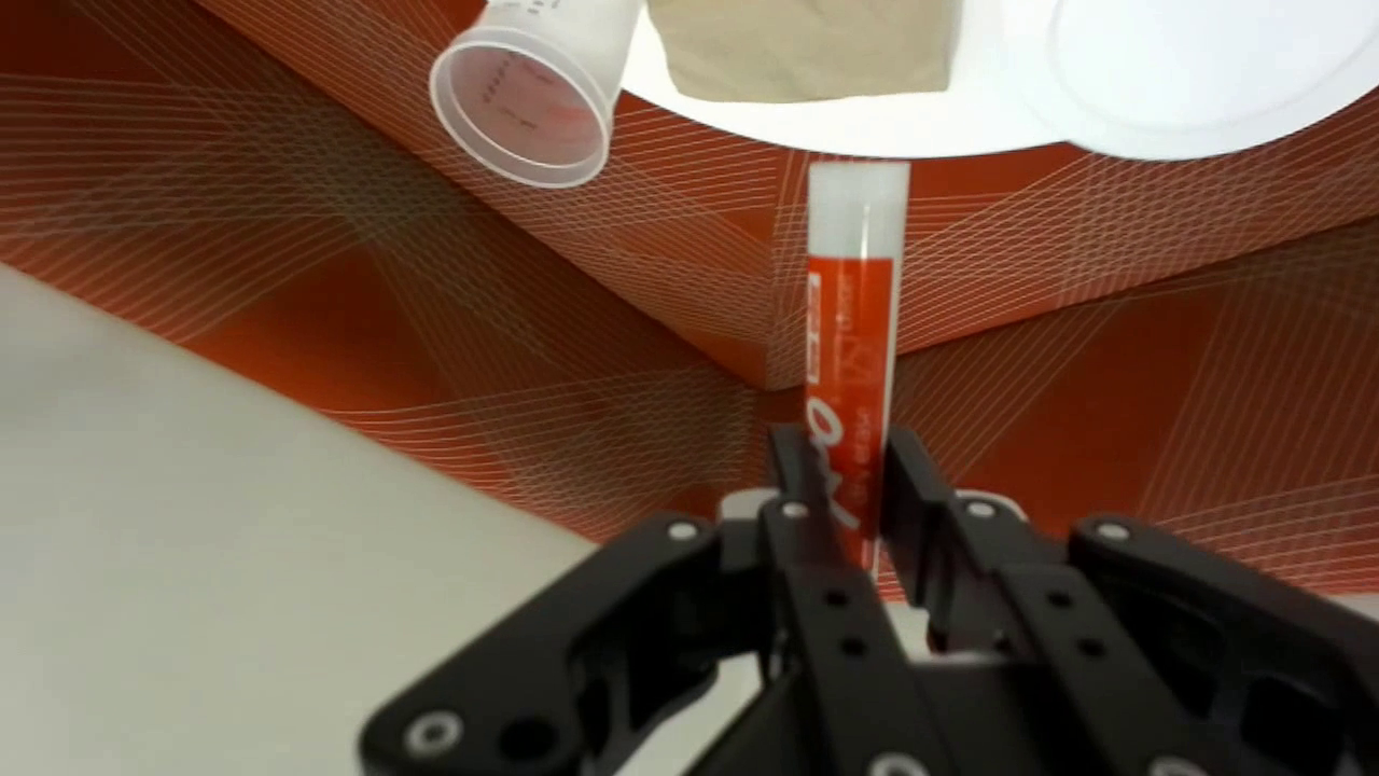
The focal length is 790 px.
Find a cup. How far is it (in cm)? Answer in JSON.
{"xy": [496, 89], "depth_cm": 42.3}
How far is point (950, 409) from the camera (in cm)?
108.8
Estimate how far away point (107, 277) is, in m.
0.857
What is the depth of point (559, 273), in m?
1.177
